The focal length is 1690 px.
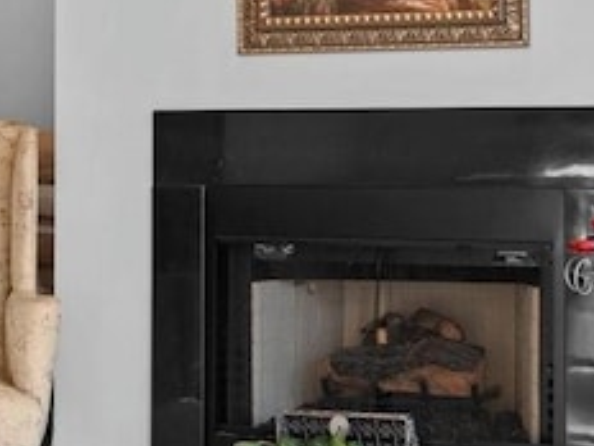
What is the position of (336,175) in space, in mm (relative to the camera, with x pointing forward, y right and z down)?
(4588, 108, -129)

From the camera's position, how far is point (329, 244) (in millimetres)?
4627

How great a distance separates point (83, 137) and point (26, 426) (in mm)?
1036

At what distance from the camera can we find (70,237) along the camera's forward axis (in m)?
4.92

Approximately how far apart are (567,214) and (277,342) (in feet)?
3.11

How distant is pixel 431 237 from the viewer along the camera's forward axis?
4494mm

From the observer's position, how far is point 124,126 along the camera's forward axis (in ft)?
15.9

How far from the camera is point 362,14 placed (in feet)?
15.0

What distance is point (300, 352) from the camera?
4.80 m

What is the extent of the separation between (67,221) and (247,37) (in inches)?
30.2

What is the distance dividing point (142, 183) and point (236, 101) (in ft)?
1.21

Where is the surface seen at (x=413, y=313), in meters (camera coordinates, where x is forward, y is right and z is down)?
(4.70, 0.32, 0.25)

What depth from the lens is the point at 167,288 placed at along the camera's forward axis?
15.7ft

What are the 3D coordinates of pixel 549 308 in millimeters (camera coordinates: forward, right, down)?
(4430, 663, 225)

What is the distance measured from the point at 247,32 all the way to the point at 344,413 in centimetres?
108

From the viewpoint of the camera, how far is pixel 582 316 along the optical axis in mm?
4365

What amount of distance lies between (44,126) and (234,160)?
1212 mm

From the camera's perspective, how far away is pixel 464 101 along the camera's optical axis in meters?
4.48
